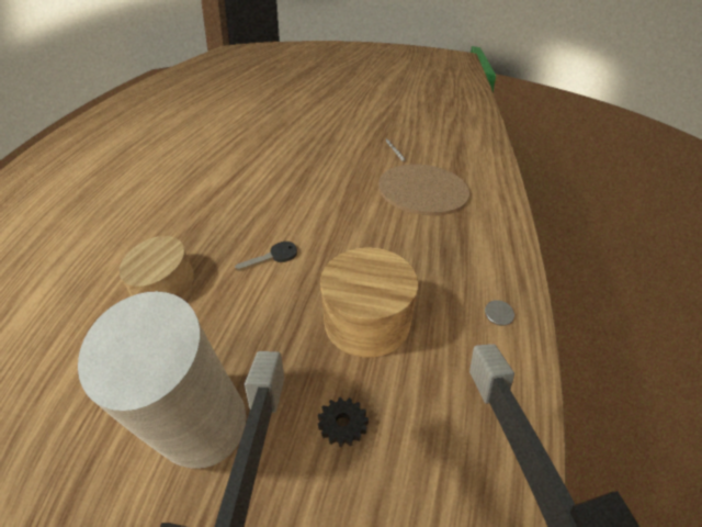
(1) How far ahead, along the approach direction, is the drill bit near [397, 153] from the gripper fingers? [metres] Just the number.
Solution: 0.314
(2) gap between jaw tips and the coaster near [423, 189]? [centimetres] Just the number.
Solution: 25.2
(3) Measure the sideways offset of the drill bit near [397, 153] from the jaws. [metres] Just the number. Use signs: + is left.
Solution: -0.048
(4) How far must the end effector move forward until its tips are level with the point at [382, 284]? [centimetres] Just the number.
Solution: 8.1
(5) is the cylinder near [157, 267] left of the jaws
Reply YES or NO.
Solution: YES
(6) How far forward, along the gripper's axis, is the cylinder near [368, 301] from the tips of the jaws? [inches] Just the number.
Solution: 2.8
